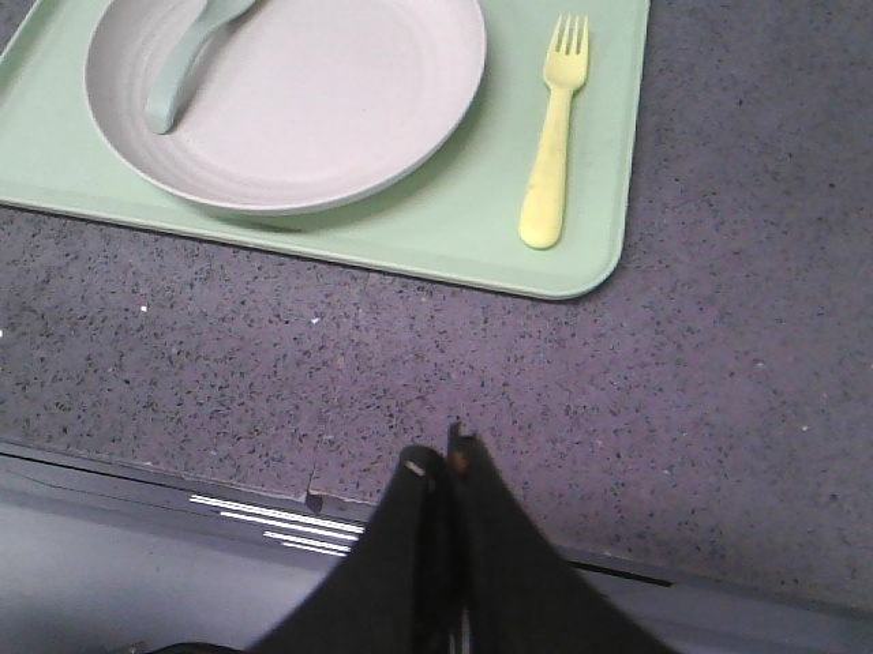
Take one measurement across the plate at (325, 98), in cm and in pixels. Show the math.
Real size ~ 20.4 cm
Edges: (89, 107), (468, 107)
Apparent size = 468 - 89 = 379 px
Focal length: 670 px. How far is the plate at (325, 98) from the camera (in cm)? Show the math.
Depth = focal length * real size / apparent size = 670 * 20.4 / 379 = 36.1 cm
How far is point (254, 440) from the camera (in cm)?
31.6
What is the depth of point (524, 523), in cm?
8.5
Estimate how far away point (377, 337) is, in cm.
33.7
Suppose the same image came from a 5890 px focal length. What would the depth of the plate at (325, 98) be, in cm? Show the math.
Depth = focal length * real size / apparent size = 5890 * 20.4 / 379 = 317.0 cm
